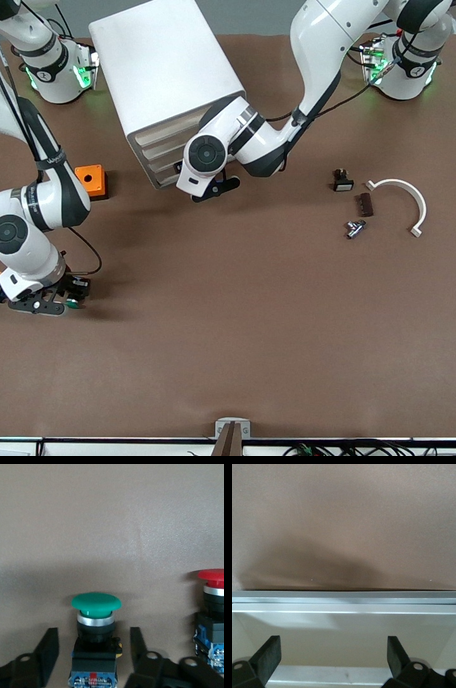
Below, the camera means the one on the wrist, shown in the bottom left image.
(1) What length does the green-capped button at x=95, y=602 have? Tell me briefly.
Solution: close to 38 mm
